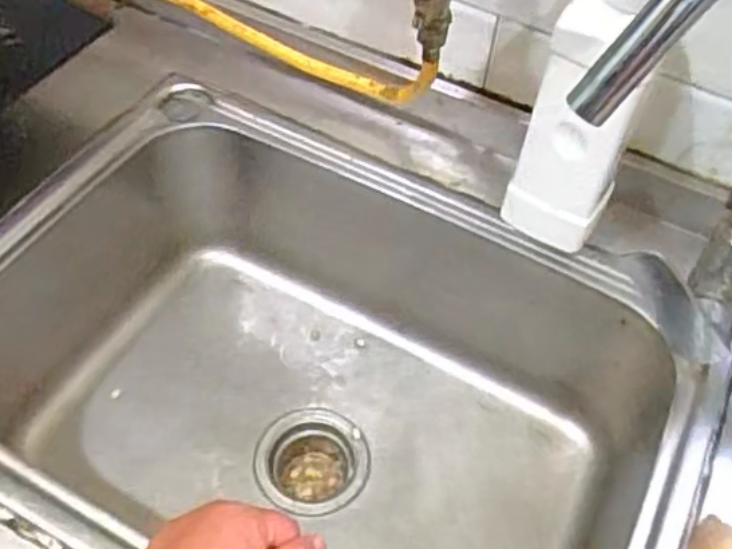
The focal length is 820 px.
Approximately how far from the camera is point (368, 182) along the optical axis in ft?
2.593

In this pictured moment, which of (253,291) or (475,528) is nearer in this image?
(475,528)

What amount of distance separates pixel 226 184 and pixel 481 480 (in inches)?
15.47

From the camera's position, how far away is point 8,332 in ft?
2.766

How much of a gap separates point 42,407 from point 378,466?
0.338 meters

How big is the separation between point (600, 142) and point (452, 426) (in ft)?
1.141

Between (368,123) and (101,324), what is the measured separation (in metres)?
0.353

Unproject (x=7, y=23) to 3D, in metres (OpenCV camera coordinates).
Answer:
(-0.320, -0.224, 0.729)

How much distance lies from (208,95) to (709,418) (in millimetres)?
549

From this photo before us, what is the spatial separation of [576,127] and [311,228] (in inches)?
12.69

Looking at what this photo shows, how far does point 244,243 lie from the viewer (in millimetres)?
895

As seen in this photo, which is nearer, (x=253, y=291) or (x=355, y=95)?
(x=355, y=95)

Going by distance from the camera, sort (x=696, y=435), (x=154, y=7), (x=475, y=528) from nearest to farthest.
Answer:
(x=696, y=435) < (x=475, y=528) < (x=154, y=7)

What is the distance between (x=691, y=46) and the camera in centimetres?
62.9

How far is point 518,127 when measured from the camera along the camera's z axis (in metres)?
0.772

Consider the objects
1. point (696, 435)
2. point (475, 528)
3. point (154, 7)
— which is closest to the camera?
point (696, 435)

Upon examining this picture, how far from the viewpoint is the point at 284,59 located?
0.825 m

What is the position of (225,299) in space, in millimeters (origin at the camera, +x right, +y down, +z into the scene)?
(-153, 26, 903)

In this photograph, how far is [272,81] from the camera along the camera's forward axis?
83.5cm

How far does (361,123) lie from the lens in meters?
0.815

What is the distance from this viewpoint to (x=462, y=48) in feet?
2.475

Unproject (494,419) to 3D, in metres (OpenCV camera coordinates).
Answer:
(0.133, 0.149, 0.848)

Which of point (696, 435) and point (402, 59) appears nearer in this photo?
point (696, 435)
